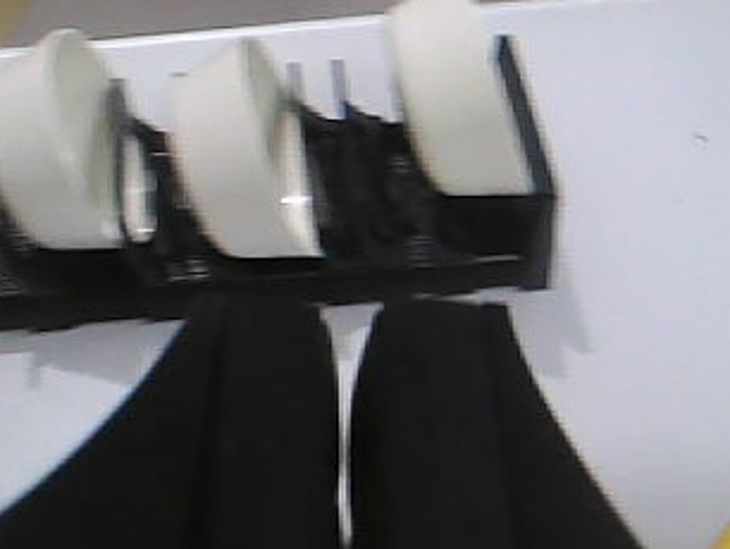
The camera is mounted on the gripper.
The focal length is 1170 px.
Work out how far pixel (394, 516) is from the camera's viewpoint. Answer: The range from the camera to pixel (394, 516) is 8.6 cm.
what depth is pixel (487, 464) at Answer: Pixel (487, 464) appears at a camera distance of 9.2 cm.
Based on this photo, what's the distance between pixel (387, 122) and pixel (416, 392)? Answer: The vector from pixel (387, 122) to pixel (416, 392) has a length of 59.8 cm.
Now find how far pixel (394, 516) is from pixel (118, 48). Answer: In the real scene, pixel (118, 48) and pixel (394, 516) are separated by 71.1 cm, point to point.
camera to pixel (118, 48) distance pls Answer: The scene depth at pixel (118, 48) is 75.8 cm.
Check whether pixel (387, 122) lies at a greater depth than pixel (416, 392). Reply YES or NO. Answer: YES
Ranking pixel (161, 208) and pixel (461, 454) by distance from the camera, which comes out farther? Answer: Depth comparison of pixel (161, 208) and pixel (461, 454): the farther is pixel (161, 208).
How far apart are pixel (461, 454) and pixel (161, 208) in real space, point to point? Answer: Pixel (461, 454) and pixel (161, 208) sit about 56.2 cm from each other.
